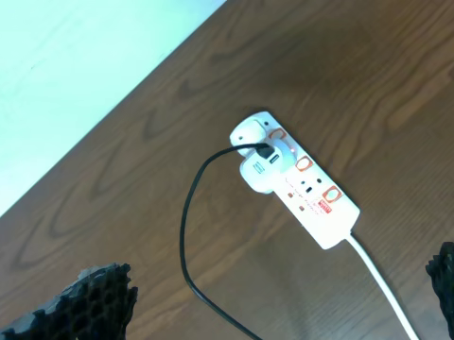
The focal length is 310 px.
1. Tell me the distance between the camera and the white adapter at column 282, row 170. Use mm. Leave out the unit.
378
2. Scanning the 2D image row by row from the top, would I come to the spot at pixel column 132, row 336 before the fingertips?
no
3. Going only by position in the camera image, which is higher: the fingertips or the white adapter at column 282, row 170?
the white adapter at column 282, row 170
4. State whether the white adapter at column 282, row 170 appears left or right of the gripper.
right
